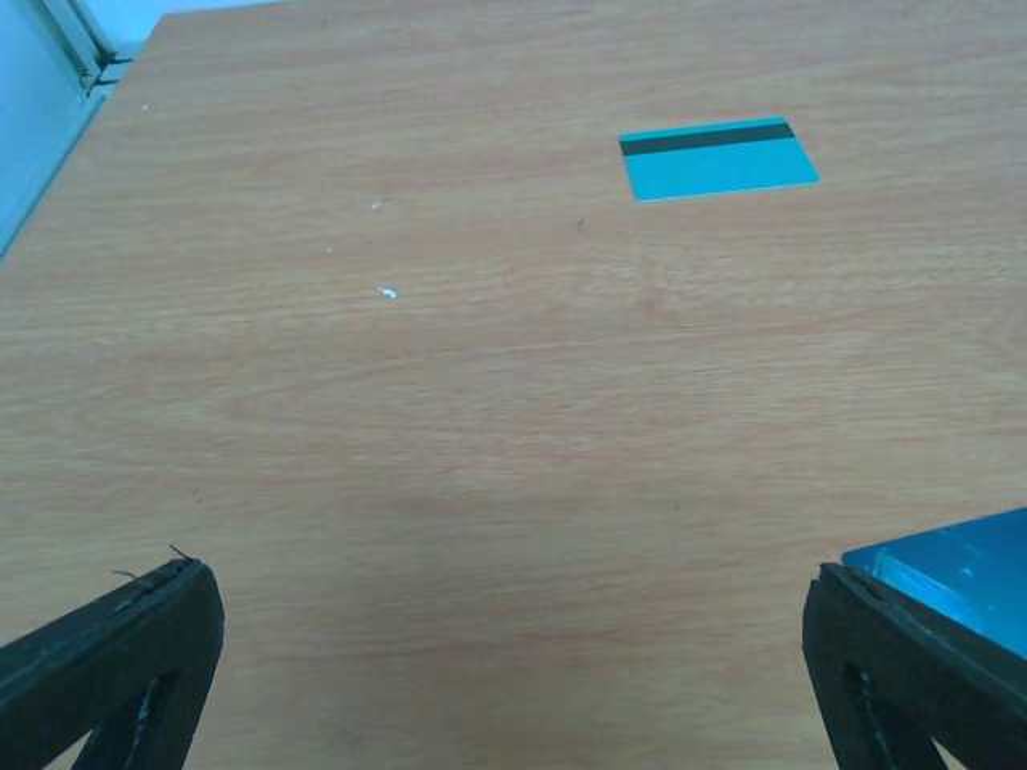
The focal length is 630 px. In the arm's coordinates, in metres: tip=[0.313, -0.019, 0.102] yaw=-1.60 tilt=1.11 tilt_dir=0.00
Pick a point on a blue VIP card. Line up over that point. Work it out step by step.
Blue VIP card: at (718, 159)
Spot straight below the gripper: (537, 717)
Error right in the picture ≈ 0.092 m
Error up in the picture ≈ 0.242 m
Picture right, in the arm's axes = (cos(yaw), sin(yaw)) = (cos(-1.60), sin(-1.60)) = (-0.029, -1.000)
Picture up, in the arm's axes = (-sin(yaw), cos(yaw)) = (1.000, -0.029)
Move = error right · picture right + error up · picture up = 0.092 · (-0.029, -1.000) + 0.242 · (1.000, -0.029) = (0.239, -0.099) m
Target = tip + move = (0.313, -0.019) + (0.239, -0.099) = (0.552, -0.118) m
Length of the move = √(0.239² + (-0.099)²) = 0.259 m
Lined up already (within 0.02 m)? 0.259 ≥ 0.02, so no
